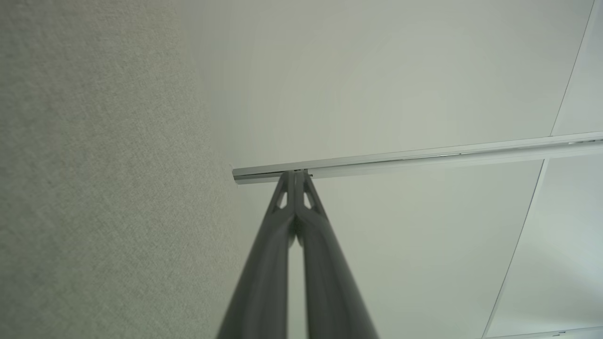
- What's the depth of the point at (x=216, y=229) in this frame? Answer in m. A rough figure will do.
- The camera is 0.34m from the point at (x=216, y=229).
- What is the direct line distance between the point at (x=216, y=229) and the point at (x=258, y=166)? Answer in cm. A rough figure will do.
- 43cm
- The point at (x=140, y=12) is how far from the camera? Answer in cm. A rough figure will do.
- Approximately 23cm.
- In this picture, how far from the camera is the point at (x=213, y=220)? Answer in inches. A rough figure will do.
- Roughly 13in from the viewpoint.
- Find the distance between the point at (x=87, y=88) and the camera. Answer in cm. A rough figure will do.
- The camera is 16cm from the point at (x=87, y=88).
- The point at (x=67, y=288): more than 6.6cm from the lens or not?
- Yes.
